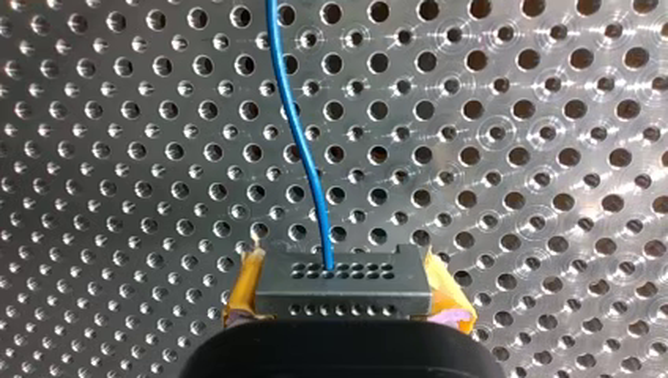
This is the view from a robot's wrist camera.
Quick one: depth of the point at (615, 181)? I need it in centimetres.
20.2 cm

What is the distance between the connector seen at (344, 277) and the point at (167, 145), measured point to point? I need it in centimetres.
15.0 cm

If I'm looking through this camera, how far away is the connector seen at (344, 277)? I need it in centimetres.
11.9 cm

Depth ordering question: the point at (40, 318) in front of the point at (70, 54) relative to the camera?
no

